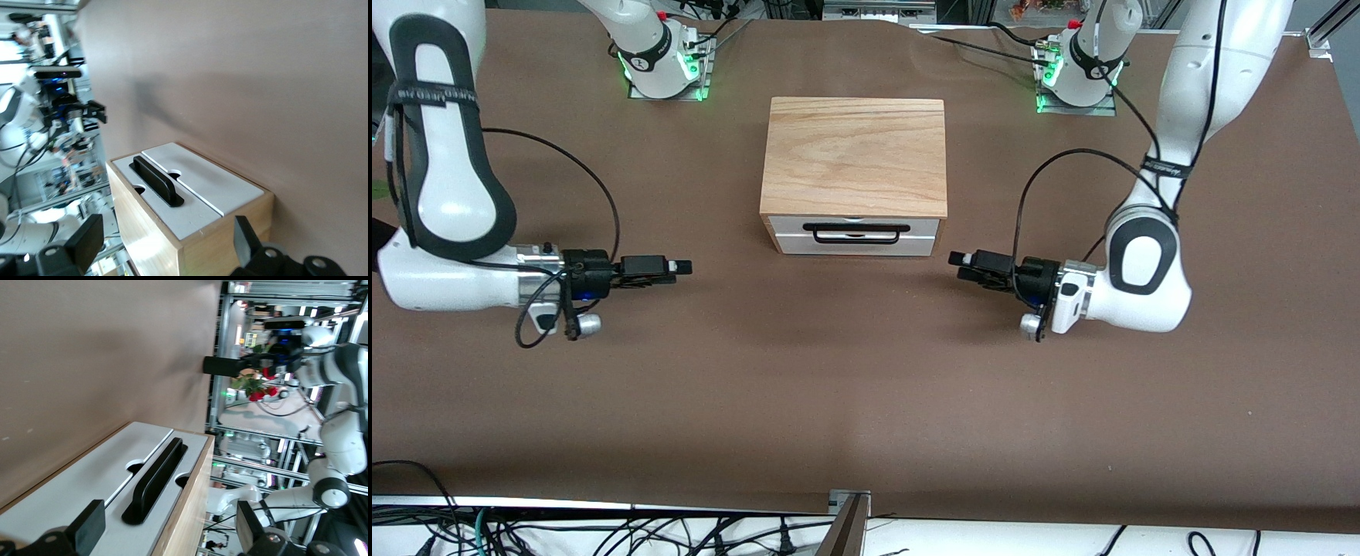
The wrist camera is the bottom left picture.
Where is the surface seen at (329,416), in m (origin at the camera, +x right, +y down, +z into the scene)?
(0.478, -0.013, 0.733)

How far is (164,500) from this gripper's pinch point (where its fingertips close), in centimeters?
14.3

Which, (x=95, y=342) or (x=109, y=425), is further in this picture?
(x=109, y=425)

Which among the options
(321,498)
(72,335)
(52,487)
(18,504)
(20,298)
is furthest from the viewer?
(321,498)

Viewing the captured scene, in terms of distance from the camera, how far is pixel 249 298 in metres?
1.757

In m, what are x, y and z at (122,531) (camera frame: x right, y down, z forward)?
(-0.070, 0.125, 0.247)

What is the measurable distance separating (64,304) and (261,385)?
0.729 metres

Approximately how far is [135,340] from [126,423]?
193 millimetres

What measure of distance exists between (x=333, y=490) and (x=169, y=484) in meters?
0.682

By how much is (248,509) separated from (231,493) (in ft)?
2.964

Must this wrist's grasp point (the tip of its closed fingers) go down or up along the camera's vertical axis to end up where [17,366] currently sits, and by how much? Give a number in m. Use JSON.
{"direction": "up", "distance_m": 0.127}

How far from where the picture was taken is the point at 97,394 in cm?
41.1

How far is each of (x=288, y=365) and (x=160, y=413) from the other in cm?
41.2

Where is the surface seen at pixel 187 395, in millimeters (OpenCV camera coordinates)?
(9, -116, 1029)

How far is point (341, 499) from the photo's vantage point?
0.743 metres

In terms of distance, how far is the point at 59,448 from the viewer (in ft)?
1.121

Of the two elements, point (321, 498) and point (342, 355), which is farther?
point (321, 498)

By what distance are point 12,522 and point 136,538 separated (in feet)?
0.481

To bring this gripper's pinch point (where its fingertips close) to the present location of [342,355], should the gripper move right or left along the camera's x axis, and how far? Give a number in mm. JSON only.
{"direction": "right", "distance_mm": 419}

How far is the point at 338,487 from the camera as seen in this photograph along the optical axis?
2.431ft

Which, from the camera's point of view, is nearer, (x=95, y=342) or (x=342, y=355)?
(x=95, y=342)

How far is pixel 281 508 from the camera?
0.910 meters

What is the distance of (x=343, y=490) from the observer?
73.6 centimetres

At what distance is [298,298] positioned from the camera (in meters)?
1.671

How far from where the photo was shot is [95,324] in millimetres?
375

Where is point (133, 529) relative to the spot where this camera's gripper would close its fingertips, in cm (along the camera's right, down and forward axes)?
(-4.9, 6.1, 8.8)

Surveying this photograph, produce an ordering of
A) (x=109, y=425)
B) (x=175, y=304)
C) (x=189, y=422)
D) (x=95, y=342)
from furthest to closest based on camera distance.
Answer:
(x=189, y=422)
(x=175, y=304)
(x=109, y=425)
(x=95, y=342)
